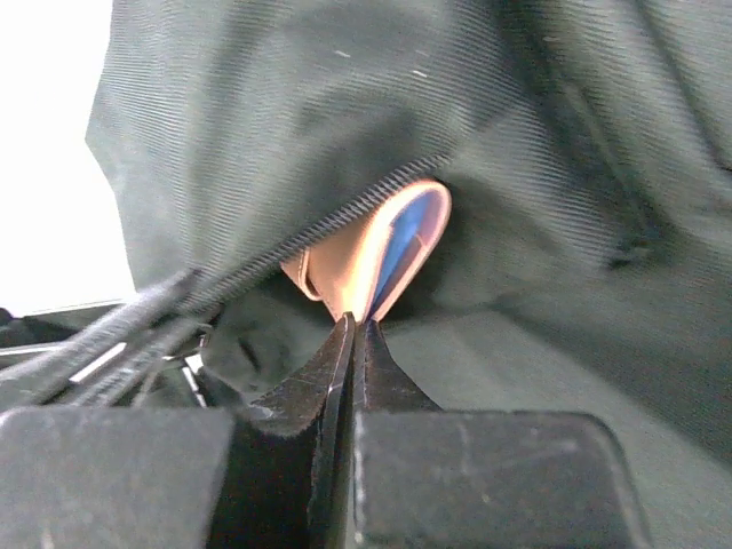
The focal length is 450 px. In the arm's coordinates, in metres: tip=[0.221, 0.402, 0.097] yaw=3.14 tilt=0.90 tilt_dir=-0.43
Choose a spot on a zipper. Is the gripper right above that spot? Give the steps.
Zipper: pixel (263, 265)
Spot straight below the gripper: (457, 276)
Offset right in the image ≈ -0.017 m
Offset up in the image ≈ 0.024 m
Image right, in the arm's axes = (cos(yaw), sin(yaw)) = (cos(3.14), sin(3.14)) = (-1.000, 0.002)
Image up, in the arm's axes = (-sin(yaw), cos(yaw)) = (-0.002, -1.000)
Move = offset right * image right + offset up * image up = -0.017 * (-1.000, 0.002) + 0.024 * (-0.002, -1.000) = (0.017, -0.024) m
Target = tip + move = (0.221, 0.402) + (0.017, -0.024) = (0.238, 0.378) m
Length of the move = sqrt(0.017^2 + (-0.024)^2) = 0.029 m
Lined up (within 0.02 m)? 0.029 >= 0.02, so no
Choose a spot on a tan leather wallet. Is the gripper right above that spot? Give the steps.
Tan leather wallet: pixel (361, 268)
Spot straight below the gripper: (457, 276)
Offset right in the image ≈ 0.001 m
Offset up in the image ≈ 0.023 m
Image right, in the arm's axes = (cos(yaw), sin(yaw)) = (cos(3.14), sin(3.14)) = (-1.000, 0.002)
Image up, in the arm's axes = (-sin(yaw), cos(yaw)) = (-0.002, -1.000)
Move = offset right * image right + offset up * image up = 0.001 * (-1.000, 0.002) + 0.023 * (-0.002, -1.000) = (-0.001, -0.023) m
Target = tip + move = (0.221, 0.402) + (-0.001, -0.023) = (0.220, 0.379) m
Length of the move = sqrt((-0.001)^2 + (-0.023)^2) = 0.023 m
Lined up (within 0.02 m)? 0.023 >= 0.02, so no
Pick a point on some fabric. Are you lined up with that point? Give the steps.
Fabric: pixel (570, 291)
Spot straight below the gripper: (457, 276)
Offset right in the image ≈ 0.034 m
Offset up in the image ≈ -0.002 m
Image right, in the arm's axes = (cos(yaw), sin(yaw)) = (cos(3.14), sin(3.14)) = (-1.000, 0.002)
Image up, in the arm's axes = (-sin(yaw), cos(yaw)) = (-0.002, -1.000)
Move = offset right * image right + offset up * image up = 0.034 * (-1.000, 0.002) + (-0.002) * (-0.002, -1.000) = (-0.034, 0.002) m
Target = tip + move = (0.221, 0.402) + (-0.034, 0.002) = (0.187, 0.404) m
Length of the move = sqrt((-0.034)^2 + 0.002^2) = 0.034 m
Lined up (within 0.02 m)? 0.034 >= 0.02, so no
